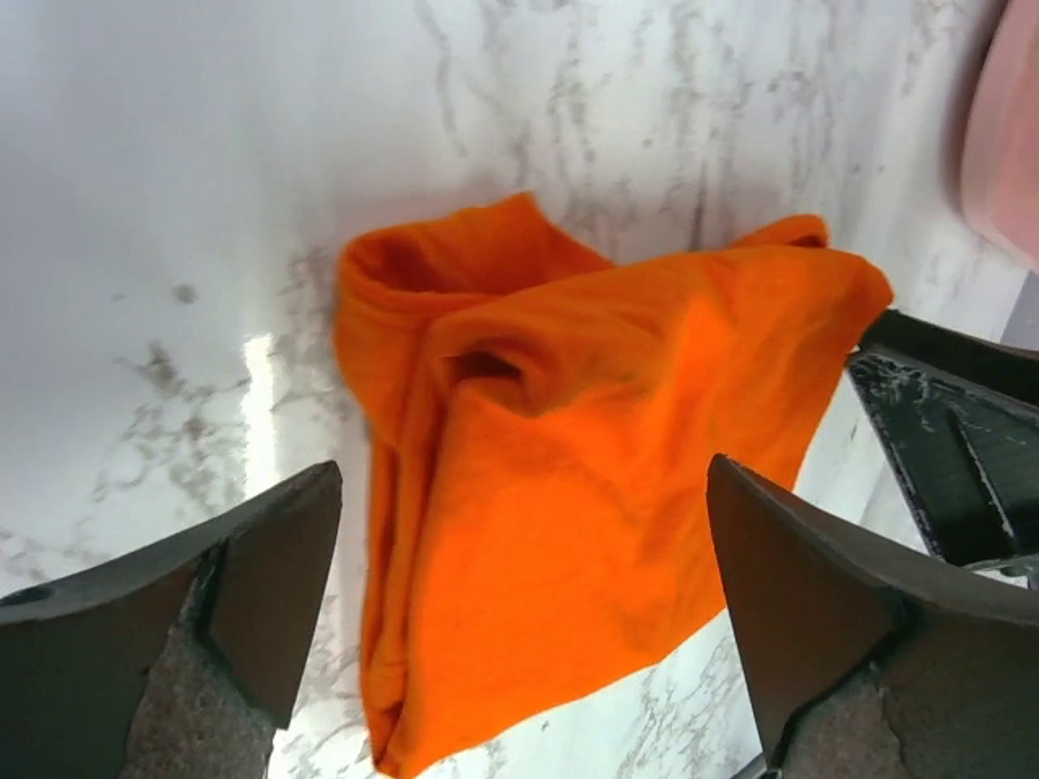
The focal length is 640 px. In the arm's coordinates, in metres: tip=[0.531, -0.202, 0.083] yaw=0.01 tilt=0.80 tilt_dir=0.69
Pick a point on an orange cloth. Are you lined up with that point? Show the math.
Orange cloth: pixel (549, 393)
Going straight down, the gripper lands at: (457, 430)
Error right in the picture: about 0.015 m
Error up in the picture: about 0.013 m
Picture right, in the arm's axes = (cos(yaw), sin(yaw)) = (cos(0.01), sin(0.01)) = (1.000, 0.010)
Picture up, in the arm's axes = (-sin(yaw), cos(yaw)) = (-0.010, 1.000)
Move = error right * picture right + error up * picture up = 0.015 * (1.000, 0.010) + 0.013 * (-0.010, 1.000) = (0.015, 0.013) m
Goal = tip + move = (0.531, -0.202) + (0.015, 0.013) = (0.546, -0.189) m
Length of the move = sqrt(0.015^2 + 0.013^2) = 0.01985 m
Lined up (within 0.02 m)? 0.01985 < 0.02, so yes
